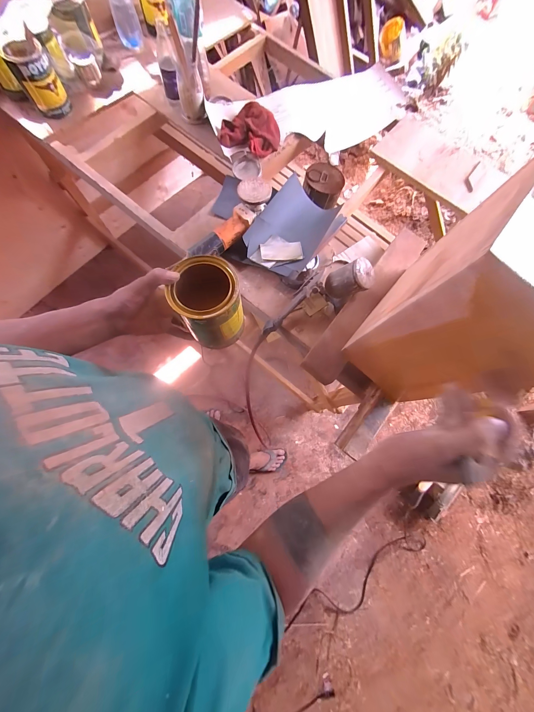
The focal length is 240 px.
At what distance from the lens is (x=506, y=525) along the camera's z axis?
1.181 meters

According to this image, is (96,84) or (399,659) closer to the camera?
(96,84)

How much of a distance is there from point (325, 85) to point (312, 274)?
2.747ft

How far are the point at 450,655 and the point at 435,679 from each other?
11.8cm

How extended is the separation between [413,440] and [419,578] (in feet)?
4.514

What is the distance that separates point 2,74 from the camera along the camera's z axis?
0.740 metres

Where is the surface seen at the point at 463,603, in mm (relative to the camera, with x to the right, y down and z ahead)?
(902, 1133, 1076)

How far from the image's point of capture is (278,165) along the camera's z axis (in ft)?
2.813

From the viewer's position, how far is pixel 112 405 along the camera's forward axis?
27.7cm

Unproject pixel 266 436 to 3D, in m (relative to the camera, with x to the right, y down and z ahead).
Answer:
(-0.001, 0.432, 1.297)

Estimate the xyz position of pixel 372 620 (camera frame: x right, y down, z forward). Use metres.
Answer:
(0.478, 1.191, 1.066)

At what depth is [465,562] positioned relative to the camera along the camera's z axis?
1.143m

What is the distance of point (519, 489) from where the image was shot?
117.2cm

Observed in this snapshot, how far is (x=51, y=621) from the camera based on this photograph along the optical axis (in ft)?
0.435

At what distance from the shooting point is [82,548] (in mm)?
159

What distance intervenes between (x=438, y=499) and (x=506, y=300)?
119.7 cm

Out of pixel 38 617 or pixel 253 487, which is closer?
pixel 38 617

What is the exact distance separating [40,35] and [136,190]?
2.538ft

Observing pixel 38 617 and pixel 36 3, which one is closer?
pixel 38 617

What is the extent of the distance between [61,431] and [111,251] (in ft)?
5.514

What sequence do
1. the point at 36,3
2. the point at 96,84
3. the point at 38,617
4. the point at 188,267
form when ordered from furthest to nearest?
the point at 96,84 > the point at 36,3 > the point at 188,267 > the point at 38,617

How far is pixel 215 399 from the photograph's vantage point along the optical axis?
4.383ft

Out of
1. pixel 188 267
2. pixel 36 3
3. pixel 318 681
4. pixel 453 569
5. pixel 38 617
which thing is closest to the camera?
pixel 38 617
